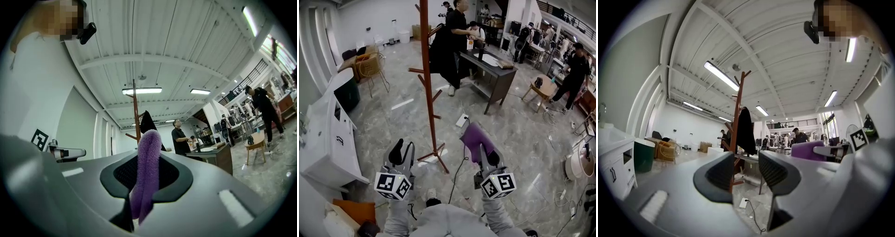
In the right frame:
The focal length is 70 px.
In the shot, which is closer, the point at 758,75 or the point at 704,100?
the point at 758,75

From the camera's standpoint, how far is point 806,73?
142.8cm

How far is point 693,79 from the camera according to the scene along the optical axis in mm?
1734

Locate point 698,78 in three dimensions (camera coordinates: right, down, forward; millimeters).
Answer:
(-1642, -1313, 1885)

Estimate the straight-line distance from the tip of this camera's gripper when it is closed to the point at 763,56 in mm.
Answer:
1913

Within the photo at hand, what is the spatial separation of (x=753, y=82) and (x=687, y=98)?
126.66 inches

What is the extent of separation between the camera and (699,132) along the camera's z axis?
408.4 cm

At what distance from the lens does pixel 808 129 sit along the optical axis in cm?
377.0

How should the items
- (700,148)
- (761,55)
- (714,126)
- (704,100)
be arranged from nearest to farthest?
(761,55) < (704,100) < (700,148) < (714,126)

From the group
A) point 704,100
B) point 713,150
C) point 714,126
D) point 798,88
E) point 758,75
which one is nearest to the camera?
point 758,75

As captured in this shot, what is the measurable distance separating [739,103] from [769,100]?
9.008ft

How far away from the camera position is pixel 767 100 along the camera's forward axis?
296.8cm

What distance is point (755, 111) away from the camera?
417.1 cm

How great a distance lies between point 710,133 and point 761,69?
493.5cm

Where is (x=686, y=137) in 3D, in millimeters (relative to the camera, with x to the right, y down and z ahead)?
(-3744, 1208, 3412)

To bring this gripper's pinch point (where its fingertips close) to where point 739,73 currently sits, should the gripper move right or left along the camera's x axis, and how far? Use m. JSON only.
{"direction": "left", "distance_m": 0.272}

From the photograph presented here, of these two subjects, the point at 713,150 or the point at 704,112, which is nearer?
the point at 713,150

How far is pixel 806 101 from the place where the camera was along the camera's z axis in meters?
2.710

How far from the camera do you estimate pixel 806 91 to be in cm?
211.6

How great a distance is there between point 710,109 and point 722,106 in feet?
2.422

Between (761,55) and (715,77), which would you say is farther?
(715,77)

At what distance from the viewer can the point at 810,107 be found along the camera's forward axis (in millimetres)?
3107

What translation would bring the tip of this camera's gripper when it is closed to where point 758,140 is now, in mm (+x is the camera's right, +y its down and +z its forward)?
(724, 1464, 4567)

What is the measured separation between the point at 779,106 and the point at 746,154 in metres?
2.471

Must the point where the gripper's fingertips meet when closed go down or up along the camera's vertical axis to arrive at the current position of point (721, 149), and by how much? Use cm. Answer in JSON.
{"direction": "down", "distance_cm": 127.9}

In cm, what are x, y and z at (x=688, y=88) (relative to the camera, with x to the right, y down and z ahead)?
(-249.9, -126.3, 230.4)

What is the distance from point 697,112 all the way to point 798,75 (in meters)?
5.286
